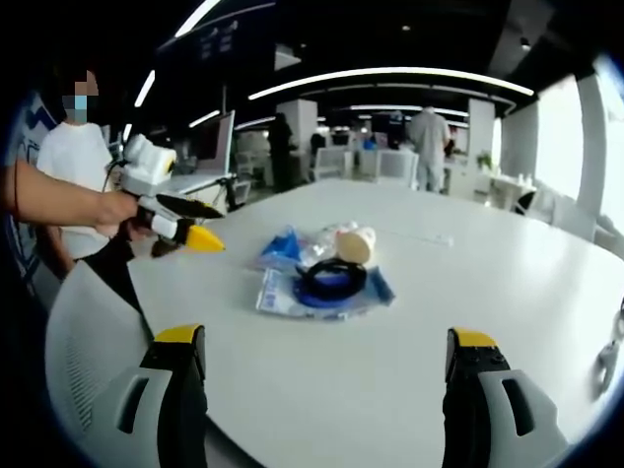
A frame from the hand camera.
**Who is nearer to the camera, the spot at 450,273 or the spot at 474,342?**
The spot at 474,342.

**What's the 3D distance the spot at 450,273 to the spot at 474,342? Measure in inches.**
13.8 inches.

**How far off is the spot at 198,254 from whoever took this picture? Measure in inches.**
18.7 inches.

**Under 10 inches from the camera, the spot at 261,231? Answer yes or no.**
No.

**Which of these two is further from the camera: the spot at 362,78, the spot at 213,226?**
The spot at 362,78.

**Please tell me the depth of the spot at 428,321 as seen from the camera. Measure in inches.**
10.1 inches.

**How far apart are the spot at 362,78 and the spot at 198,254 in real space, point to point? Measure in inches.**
212.8 inches.

